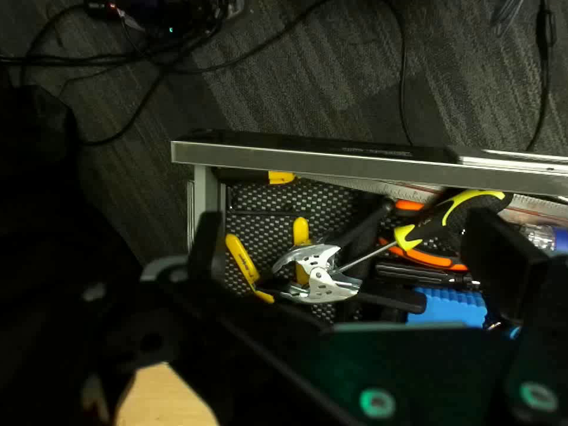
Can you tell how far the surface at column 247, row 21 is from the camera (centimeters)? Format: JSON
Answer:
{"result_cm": 120}
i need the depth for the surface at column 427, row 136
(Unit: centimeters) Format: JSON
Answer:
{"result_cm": 120}
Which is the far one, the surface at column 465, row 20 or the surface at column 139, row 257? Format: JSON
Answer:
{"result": "surface at column 139, row 257"}
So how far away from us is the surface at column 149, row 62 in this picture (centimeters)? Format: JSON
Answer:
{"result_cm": 128}
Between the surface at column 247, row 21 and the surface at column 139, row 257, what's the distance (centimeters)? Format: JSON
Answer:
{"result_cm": 83}
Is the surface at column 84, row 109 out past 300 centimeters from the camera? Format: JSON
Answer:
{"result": false}
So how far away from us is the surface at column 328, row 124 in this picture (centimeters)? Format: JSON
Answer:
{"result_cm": 124}
